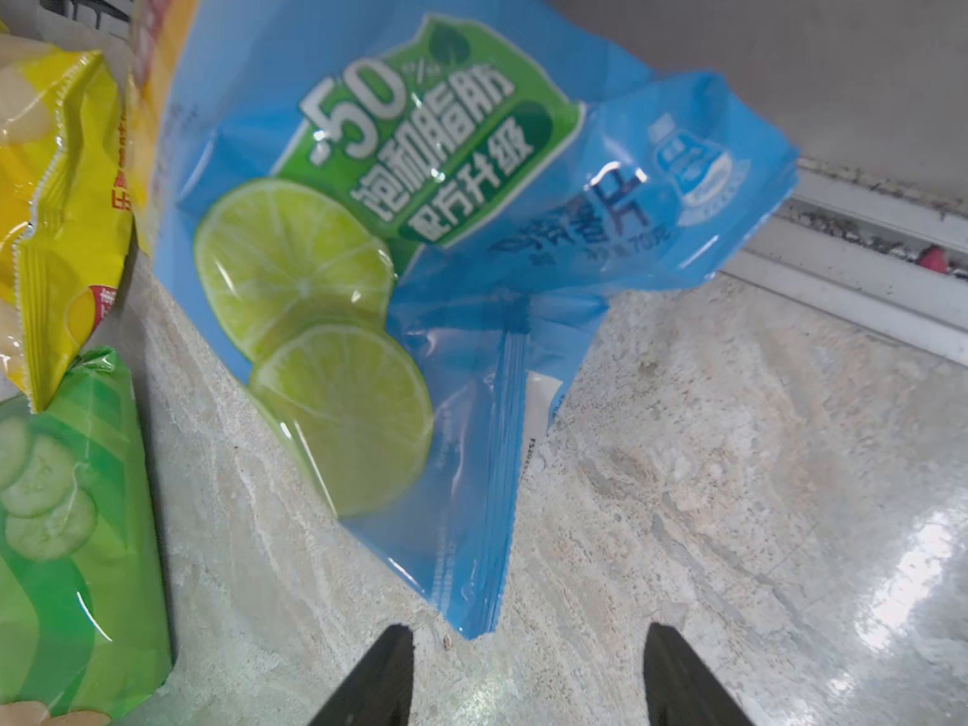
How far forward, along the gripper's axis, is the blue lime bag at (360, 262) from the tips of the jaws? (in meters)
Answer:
About 0.030 m.
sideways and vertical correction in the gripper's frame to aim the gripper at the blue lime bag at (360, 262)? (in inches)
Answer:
The gripper should go 1.5 in to the left and 2.8 in up.
